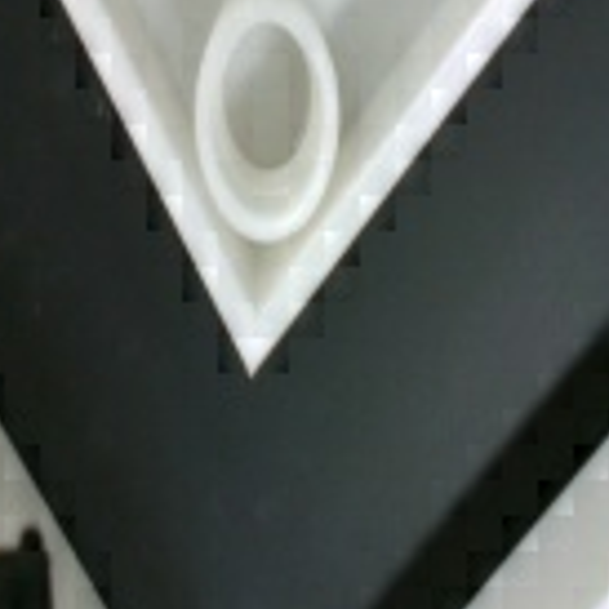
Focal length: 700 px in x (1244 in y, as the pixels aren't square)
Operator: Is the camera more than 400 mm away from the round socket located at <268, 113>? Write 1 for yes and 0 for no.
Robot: 0
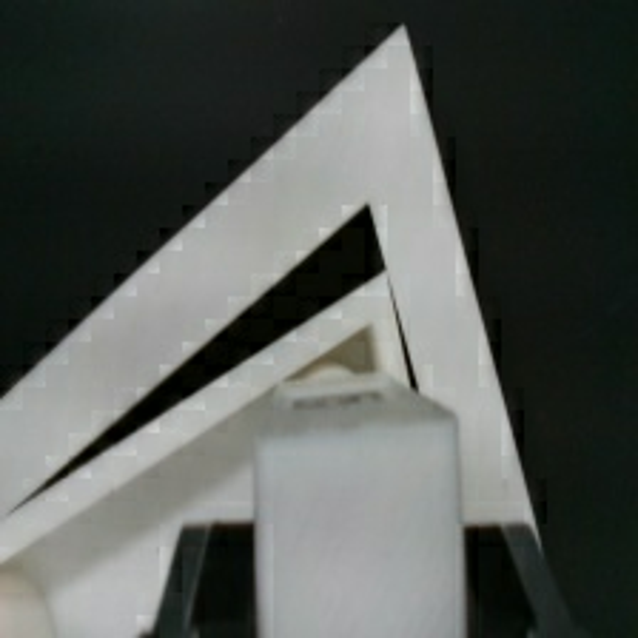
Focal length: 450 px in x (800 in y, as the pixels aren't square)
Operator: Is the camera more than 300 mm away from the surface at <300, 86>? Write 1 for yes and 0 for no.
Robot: 0
